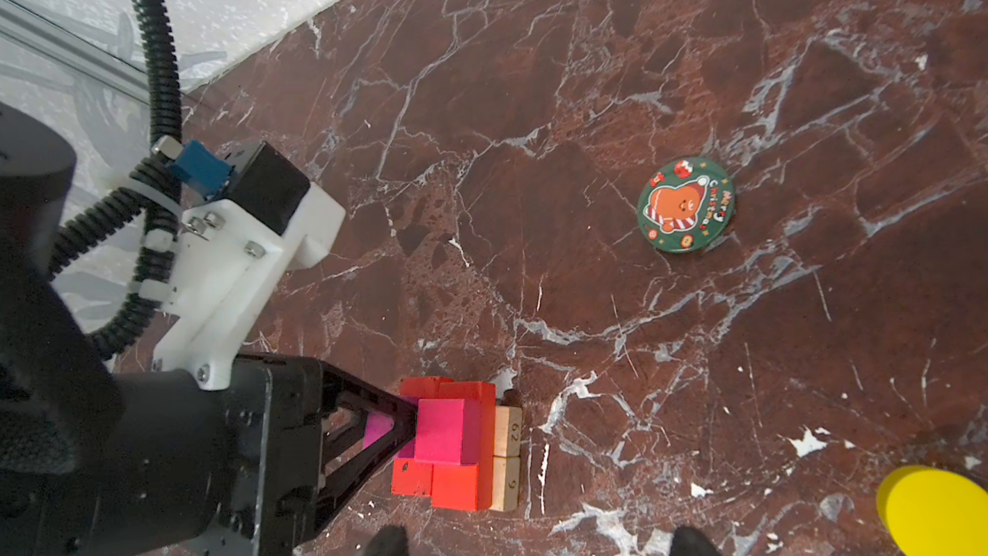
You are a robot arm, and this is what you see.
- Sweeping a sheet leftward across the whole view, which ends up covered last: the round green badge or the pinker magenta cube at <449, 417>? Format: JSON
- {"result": "the pinker magenta cube"}
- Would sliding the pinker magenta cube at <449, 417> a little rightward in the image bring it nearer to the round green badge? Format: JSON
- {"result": "yes"}
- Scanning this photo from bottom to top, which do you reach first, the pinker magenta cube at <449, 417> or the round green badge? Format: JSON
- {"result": "the pinker magenta cube"}
